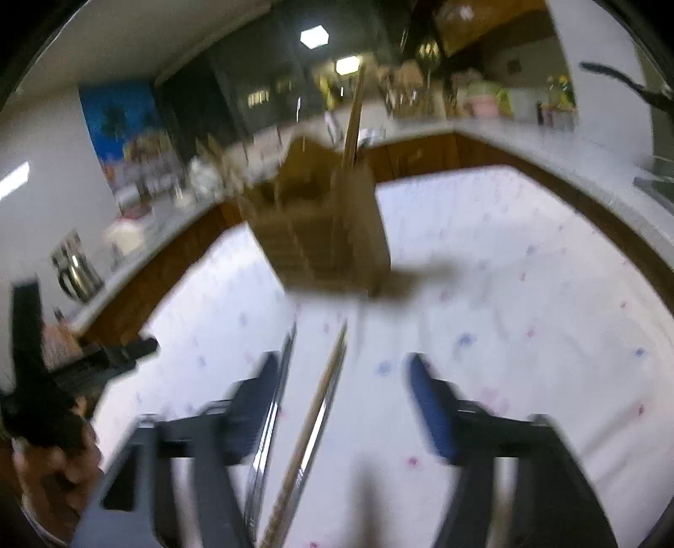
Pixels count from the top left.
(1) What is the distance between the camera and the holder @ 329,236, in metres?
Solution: It's roughly 0.249 metres from the lens.
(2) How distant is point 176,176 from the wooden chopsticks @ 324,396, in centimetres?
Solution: About 242.8 centimetres, straight-line.
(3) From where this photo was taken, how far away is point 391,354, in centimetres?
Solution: Approximately 21.2 centimetres.
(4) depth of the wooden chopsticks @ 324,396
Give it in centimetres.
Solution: About 19.9 centimetres.
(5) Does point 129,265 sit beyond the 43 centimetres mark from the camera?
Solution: yes
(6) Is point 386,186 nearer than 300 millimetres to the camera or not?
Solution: no
